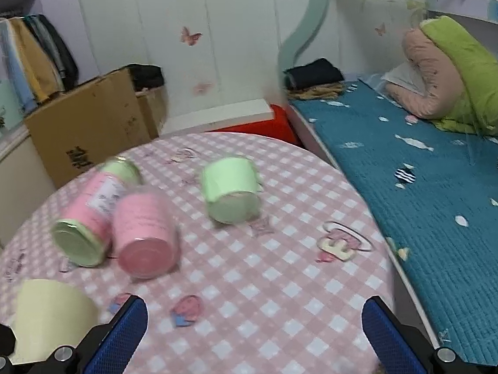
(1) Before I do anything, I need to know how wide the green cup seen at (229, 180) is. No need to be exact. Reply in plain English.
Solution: The green cup seen at (229, 180) is roughly 5 centimeters across.
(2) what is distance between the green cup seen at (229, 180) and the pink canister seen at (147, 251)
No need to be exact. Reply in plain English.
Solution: Between the green cup seen at (229, 180) and the pink canister seen at (147, 251), the distance is 10 centimeters.
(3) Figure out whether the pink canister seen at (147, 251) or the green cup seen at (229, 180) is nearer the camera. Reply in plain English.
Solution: Checking the green cup seen at (229, 180) against the pink canister seen at (147, 251), the one with less depth is the pink canister.
